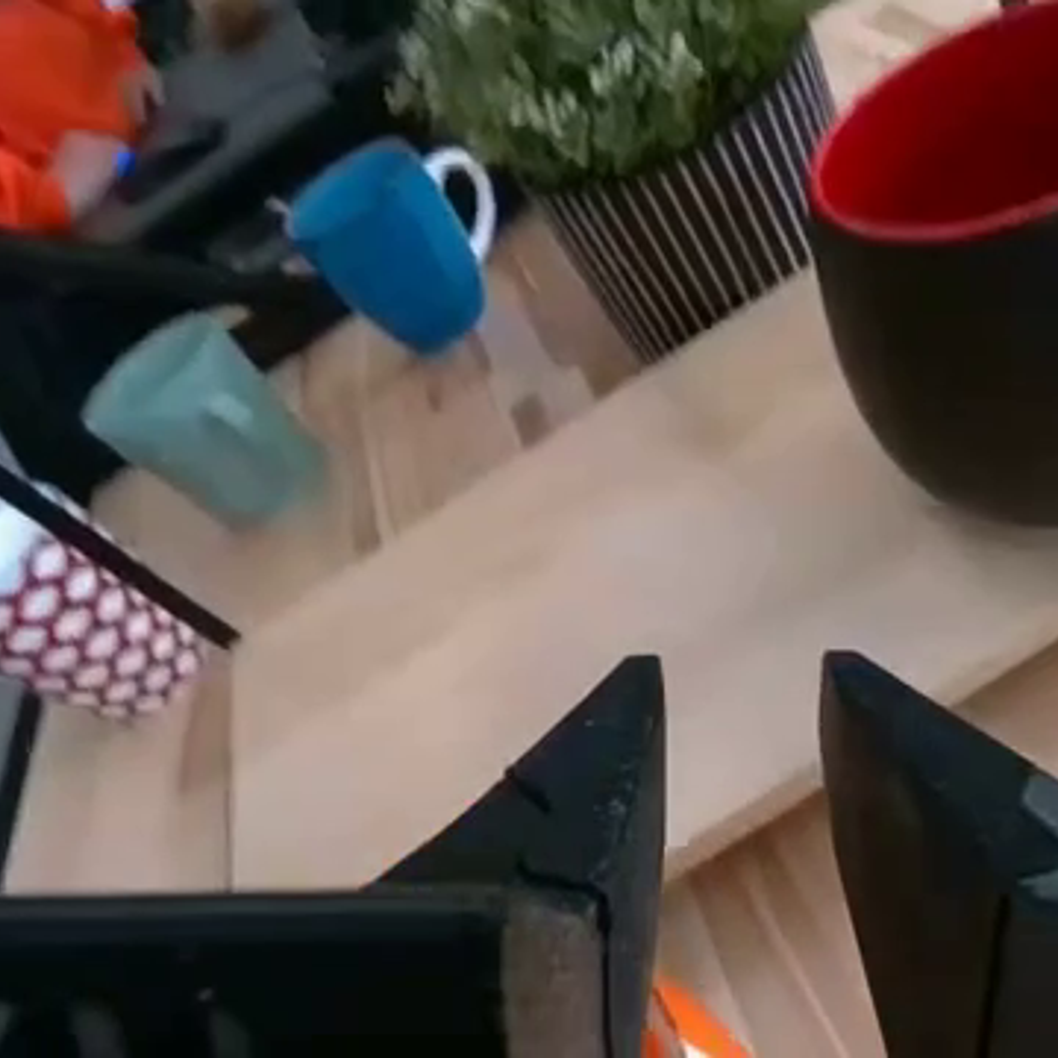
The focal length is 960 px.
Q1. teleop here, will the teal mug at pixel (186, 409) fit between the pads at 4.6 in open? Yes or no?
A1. yes

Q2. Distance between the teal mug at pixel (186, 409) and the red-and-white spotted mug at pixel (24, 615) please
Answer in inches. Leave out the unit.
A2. 5.0

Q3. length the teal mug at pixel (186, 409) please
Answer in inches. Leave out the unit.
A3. 4.7

